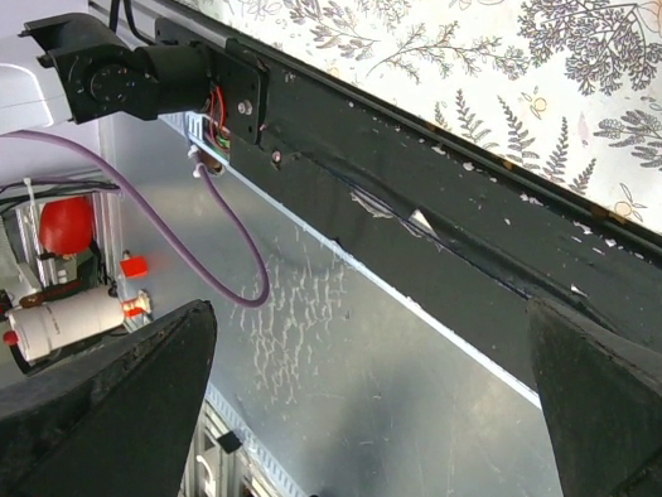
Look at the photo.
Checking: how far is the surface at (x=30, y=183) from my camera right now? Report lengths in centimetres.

79.9 cm

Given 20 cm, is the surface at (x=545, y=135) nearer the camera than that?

no

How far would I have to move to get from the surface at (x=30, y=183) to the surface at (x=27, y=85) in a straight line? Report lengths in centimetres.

41.7 cm

